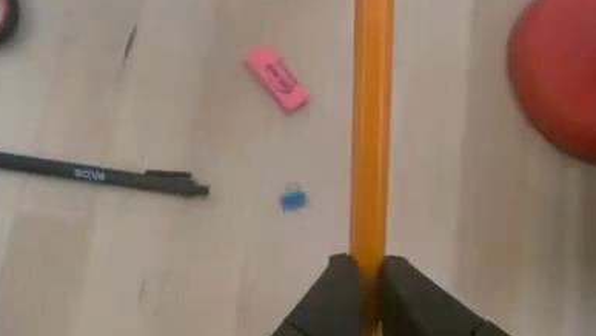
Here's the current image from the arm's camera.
> Could you check which is nearer to the camera, the orange pencil near (373, 105) or point (94, 107)?
orange pencil near (373, 105)
> How far is point (399, 202) from where the picture was taken (meters)? Digits only.
0.331
> For this image, is point (13, 315) less than 0.43m away from the camera? (Y/N)
Y.
> What's the depth of point (415, 225) in this frame (meters)? Digits only.
0.329
> Next, the distance between the orange pencil near (373, 105) and point (13, 315). Answer in meters. Digits only.
0.276
> If I drew a straight line from point (505, 239) to point (116, 30), how long would it be (meters)? Digits only.
0.295
> What is the depth value of point (505, 239) (meters)? Digits only.
0.336
